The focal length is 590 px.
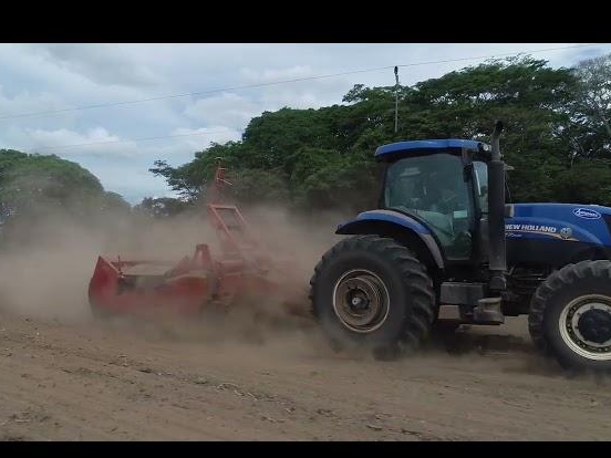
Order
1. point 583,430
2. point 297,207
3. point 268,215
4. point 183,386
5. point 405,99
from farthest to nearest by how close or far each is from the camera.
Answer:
point 405,99, point 297,207, point 268,215, point 183,386, point 583,430

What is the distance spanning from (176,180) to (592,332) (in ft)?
67.3

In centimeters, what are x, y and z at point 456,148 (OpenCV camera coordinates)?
(165, -87, 649)

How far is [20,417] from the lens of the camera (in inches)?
174

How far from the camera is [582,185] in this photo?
1767cm

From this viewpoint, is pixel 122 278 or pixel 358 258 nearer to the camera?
pixel 358 258

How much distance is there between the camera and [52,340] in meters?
7.51

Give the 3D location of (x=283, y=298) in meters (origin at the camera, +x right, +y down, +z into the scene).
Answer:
(-0.28, 0.91, 7.71)

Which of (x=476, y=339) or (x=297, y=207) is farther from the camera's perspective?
(x=297, y=207)

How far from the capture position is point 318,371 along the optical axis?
5859 mm

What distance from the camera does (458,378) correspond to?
552cm

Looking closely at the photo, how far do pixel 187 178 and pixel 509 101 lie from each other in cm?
1294

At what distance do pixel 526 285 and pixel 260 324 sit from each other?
10.7 feet

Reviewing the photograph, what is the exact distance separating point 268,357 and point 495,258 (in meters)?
2.67

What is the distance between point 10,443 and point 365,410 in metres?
2.50

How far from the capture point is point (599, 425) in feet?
13.9

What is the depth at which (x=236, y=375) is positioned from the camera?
5.67m

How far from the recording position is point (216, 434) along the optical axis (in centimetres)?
402

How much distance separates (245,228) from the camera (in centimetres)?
906

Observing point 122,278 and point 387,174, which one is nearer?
point 387,174

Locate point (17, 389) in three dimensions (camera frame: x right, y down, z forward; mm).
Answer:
(-2574, 1437, 5200)

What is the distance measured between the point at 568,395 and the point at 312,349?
2.86 metres

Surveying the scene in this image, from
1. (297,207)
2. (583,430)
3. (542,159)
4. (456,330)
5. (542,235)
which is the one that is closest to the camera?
(583,430)
